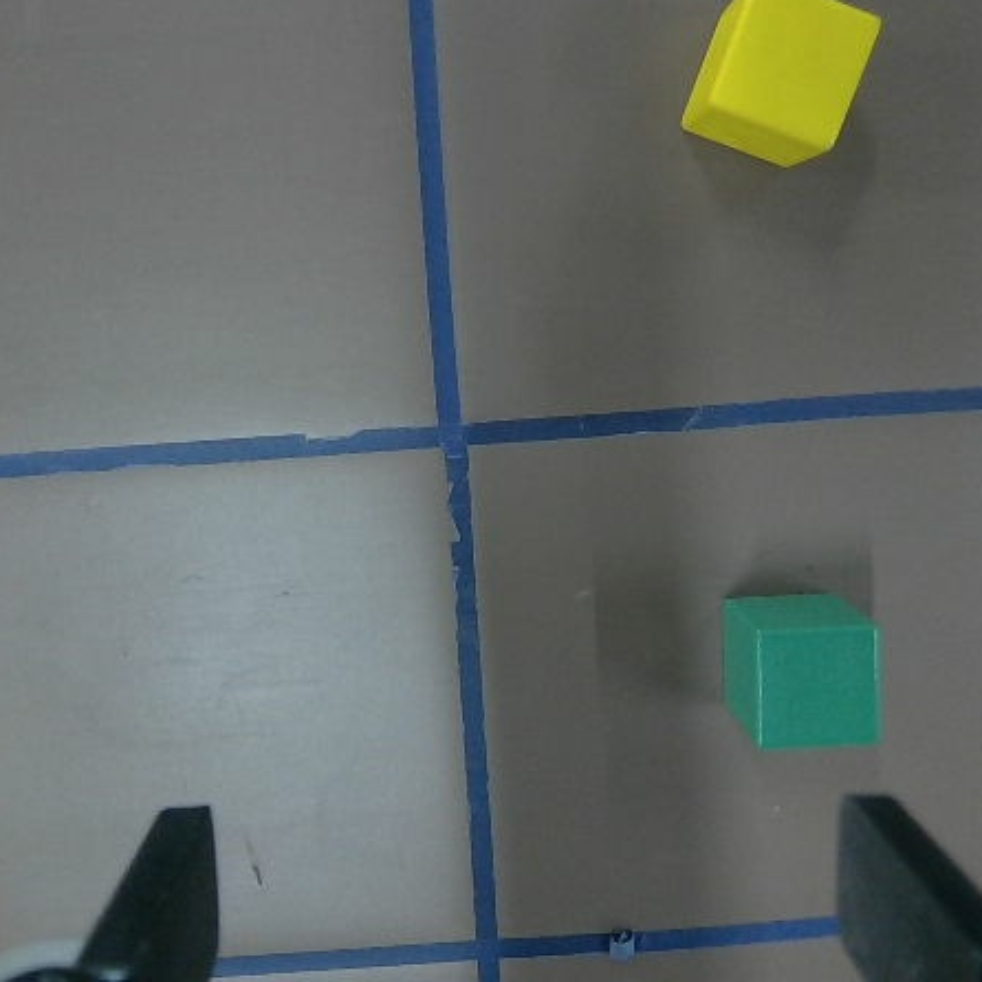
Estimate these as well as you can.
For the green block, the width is 6.2 centimetres.
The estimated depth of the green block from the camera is 39.8 centimetres.
